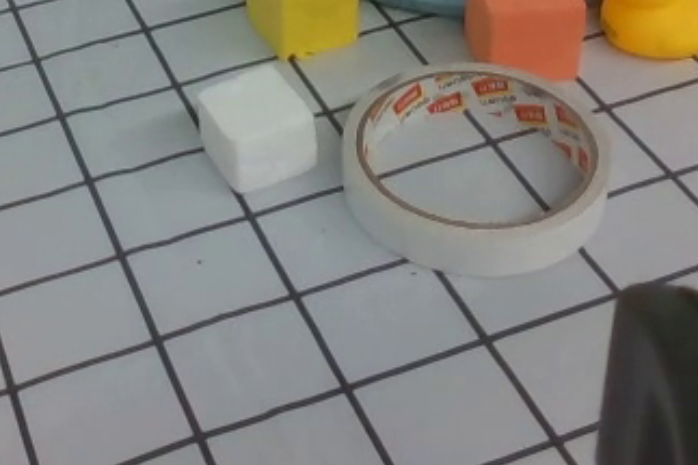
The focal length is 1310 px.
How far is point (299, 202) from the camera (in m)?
0.43
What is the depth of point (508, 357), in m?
0.38
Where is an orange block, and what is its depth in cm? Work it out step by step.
Pixel: (524, 7)
Endpoints: (465, 18), (584, 18)
Size in the image = 584 - 465 = 119 px
True size ~ 4.2 cm
Depth = focal length * true size / size in the image = 1310 * 4.2 / 119 = 46.2 cm
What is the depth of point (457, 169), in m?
0.44
